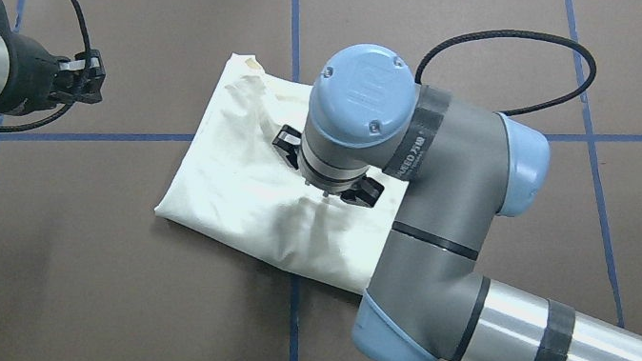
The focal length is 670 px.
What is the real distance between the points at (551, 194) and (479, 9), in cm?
30.3
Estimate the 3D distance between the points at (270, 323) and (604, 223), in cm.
44.6
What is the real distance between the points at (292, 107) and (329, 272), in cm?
23.6
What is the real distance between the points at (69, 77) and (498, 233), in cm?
54.2
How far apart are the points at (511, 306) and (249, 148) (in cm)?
45.6
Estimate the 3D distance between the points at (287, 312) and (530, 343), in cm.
36.9
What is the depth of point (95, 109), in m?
0.91
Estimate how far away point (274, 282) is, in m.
0.83
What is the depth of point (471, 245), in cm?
51.4
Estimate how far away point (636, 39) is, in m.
0.96
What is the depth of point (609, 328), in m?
0.51
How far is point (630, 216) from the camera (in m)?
0.86
